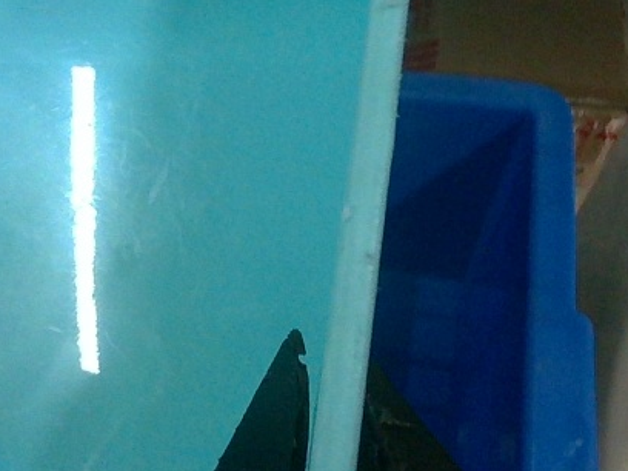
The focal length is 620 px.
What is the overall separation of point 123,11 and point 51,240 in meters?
0.07

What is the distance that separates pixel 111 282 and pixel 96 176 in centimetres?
3.0

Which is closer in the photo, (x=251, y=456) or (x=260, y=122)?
(x=251, y=456)

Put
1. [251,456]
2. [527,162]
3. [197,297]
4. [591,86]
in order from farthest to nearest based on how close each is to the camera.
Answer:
[591,86]
[527,162]
[197,297]
[251,456]

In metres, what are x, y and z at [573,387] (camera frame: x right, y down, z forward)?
(0.087, 0.051, 0.217)

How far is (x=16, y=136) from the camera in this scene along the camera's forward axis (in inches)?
6.84

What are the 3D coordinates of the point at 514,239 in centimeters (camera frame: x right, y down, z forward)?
(8.6, 0.1, 27.5)

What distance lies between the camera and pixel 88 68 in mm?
174

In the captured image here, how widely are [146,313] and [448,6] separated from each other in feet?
1.68

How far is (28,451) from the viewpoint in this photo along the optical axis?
15.2 cm

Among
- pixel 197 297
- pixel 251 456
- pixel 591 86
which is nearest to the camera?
pixel 251 456

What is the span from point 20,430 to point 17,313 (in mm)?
31

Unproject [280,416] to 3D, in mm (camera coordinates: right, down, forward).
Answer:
(-4, 23, 79)

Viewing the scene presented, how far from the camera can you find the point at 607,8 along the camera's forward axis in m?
0.58

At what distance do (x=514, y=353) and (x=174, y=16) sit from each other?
0.561 feet

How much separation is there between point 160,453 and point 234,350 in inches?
1.20

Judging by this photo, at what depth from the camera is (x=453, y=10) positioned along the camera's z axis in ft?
1.90

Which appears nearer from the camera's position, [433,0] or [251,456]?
[251,456]

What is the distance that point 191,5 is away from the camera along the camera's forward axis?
173mm

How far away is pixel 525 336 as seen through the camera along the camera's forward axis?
23.0 cm

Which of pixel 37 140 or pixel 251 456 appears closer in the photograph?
pixel 251 456

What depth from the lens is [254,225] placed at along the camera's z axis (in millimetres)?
158

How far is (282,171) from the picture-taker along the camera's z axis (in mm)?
159
